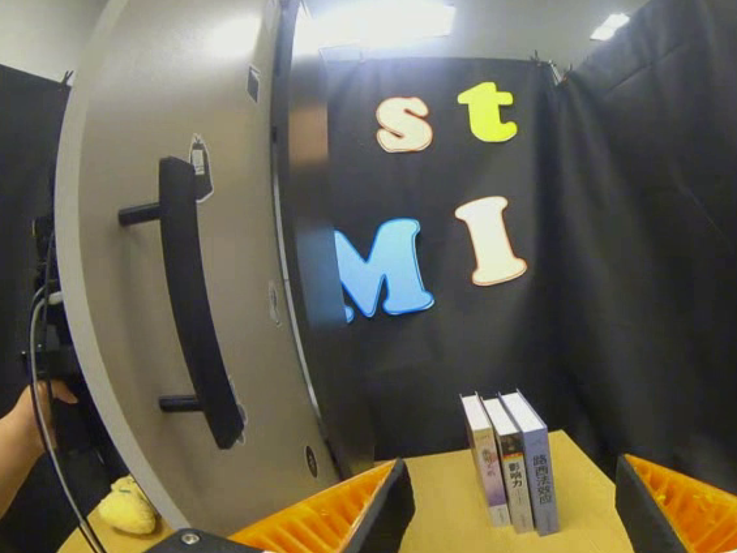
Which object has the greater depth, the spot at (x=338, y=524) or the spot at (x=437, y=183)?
The spot at (x=437, y=183) is more distant.
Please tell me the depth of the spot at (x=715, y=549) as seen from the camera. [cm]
5.4 cm.
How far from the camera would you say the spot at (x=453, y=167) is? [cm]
I'd estimate 107.3 cm.
